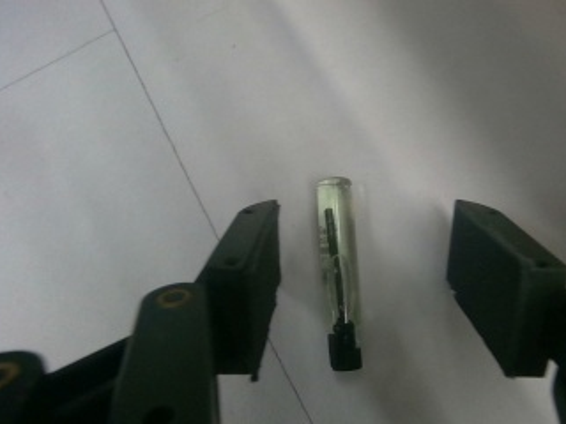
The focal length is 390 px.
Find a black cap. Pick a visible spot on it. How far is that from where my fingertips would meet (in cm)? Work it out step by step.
Where the fingertips would meet: pixel (360, 234), depth ~ 11.2 cm
Black cap: pixel (345, 352), depth ~ 10.1 cm
Ahead = object depth - fingertip depth = 10.1 - 11.2 = -1.1 cm
Right of the fingertips ~ -0.5 cm
Down from the fingertips ~ 3.1 cm
Distance = sqrt(ahead**2 + right**2 + down**2) = sqrt((-1.1)**2 + (-0.5)**2 + 3.1**2) = 3.3 cm
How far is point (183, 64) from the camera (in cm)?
12.7
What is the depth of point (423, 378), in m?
0.11
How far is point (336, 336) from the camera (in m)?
0.10
